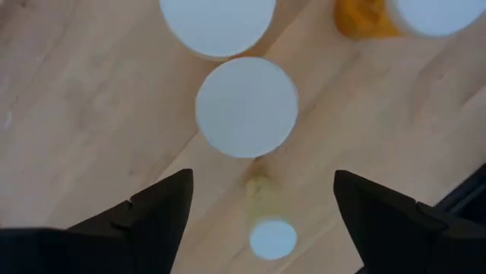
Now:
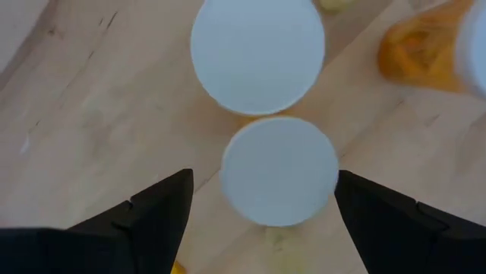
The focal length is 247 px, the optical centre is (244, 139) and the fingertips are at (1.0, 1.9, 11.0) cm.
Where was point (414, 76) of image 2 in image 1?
[364, 25]
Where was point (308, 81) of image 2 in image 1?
[264, 20]
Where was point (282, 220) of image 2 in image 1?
[254, 150]
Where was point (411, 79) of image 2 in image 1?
[361, 29]
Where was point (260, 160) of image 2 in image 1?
[231, 97]
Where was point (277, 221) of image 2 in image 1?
[249, 152]
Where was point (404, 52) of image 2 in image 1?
[353, 5]
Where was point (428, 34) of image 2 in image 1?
out of view
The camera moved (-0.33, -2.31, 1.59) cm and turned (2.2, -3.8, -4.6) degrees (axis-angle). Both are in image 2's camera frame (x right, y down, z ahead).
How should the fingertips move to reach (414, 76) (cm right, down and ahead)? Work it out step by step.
Match in image 1: (364, 25)
Lens distortion: small
Corrected for the turn = (364, 25) rotated by (-2.2, 3.8, 4.6) degrees = (391, 43)
Disparity in y = 43 − 76 = -33 px
Pixels from centre = 43 − 139 = -96 px
Depth = (focal length × move down − pixels from centre × move ahead) / disparity = (247 × (-2.31) − (-96) × 1.59) / (-33) = (-570.57 − (-152.64)) / (-33) = -417.93 / (-33) = 12.7 cm
Right of the camera = (x − centre x) × depth / focal length = (414 − 244) × 12.7 / 247 = 8.7 cm
Down from the camera = (y − centre y) × depth / focal length = (76 − 139) × 12.7 / 247 = -3.2 cm
From the fingertips = (right, down, depth) − fingertips = (8.7, -3.2, 12.7) − (1.0, 1.9, 11.0) = (7.7, -5.1, 1.7) cm
If I closed now, would that point be between the fingertips? no
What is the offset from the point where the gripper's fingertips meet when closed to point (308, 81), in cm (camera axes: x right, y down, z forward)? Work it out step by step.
Match in image 1: (264, 20)
Lens distortion: small
Corrected for the turn = (264, 20) rotated by (-2.2, 3.8, 4.6) degrees = (289, 33)
Disparity in y = 33 − 81 = -48 px
Pixels from centre = 33 − 139 = -106 px
Depth = (focal length × move down − pixels from centre × move ahead) / disparity = (247 × (-2.31) − (-106) × 1.59) / (-48) = (-570.57 − (-168.54)) / (-48) = -402.03 / (-48) = 8.4 cm
Right of the camera = (x − centre x) × depth / focal length = (308 − 244) × 8.4 / 247 = 2.2 cm
Down from the camera = (y − centre y) × depth / focal length = (81 − 139) × 8.4 / 247 = -2.0 cm
From the fingertips = (right, down, depth) − fingertips = (2.2, -2.0, 8.4) − (1.0, 1.9, 11.0) = (1.2, -3.9, -2.6) cm
If I closed now, would that point be between the fingertips? no
